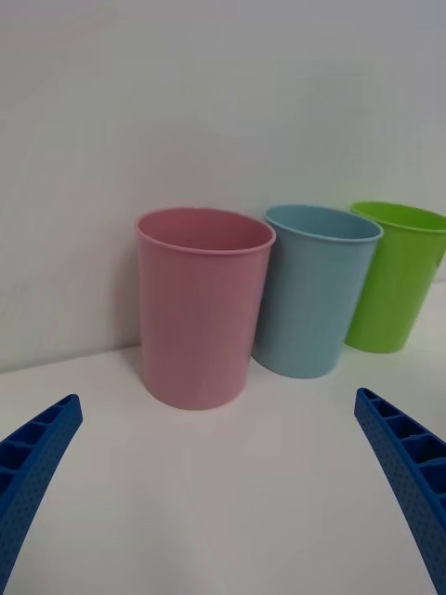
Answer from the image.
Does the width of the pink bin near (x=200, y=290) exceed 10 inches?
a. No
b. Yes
a. No
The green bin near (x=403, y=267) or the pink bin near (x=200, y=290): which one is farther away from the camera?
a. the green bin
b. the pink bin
a. the green bin
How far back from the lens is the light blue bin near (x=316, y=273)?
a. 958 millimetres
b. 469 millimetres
b. 469 millimetres
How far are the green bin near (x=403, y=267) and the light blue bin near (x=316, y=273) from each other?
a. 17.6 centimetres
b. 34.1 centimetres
a. 17.6 centimetres
